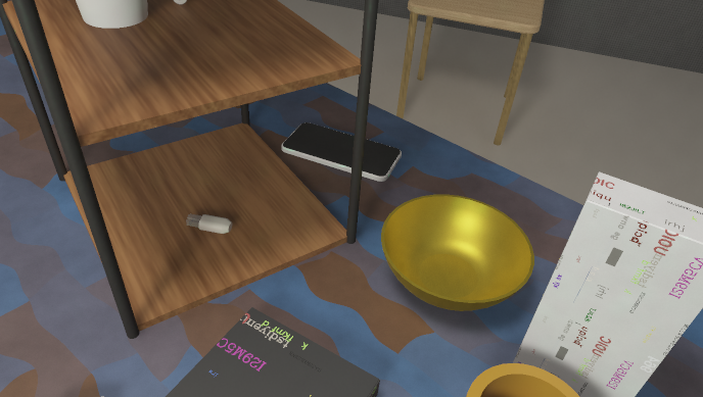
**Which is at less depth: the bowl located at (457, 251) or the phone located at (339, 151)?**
bowl

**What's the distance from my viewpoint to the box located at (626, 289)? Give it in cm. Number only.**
38.0

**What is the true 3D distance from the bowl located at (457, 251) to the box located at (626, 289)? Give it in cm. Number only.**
21.6

